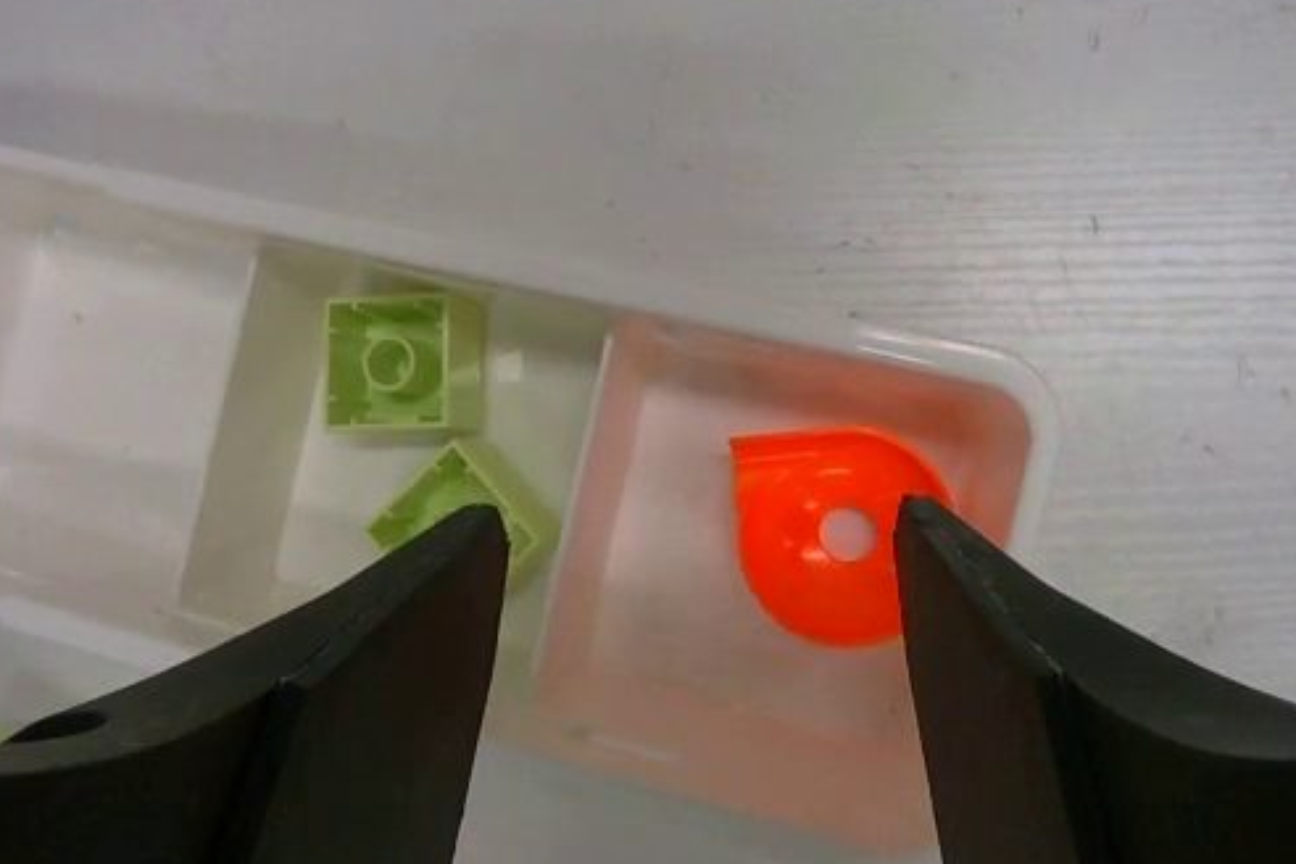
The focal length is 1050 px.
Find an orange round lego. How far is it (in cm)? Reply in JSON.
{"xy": [802, 480], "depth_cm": 23.1}
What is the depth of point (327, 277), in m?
0.24
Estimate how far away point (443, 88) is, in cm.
27.5
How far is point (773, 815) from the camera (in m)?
0.19
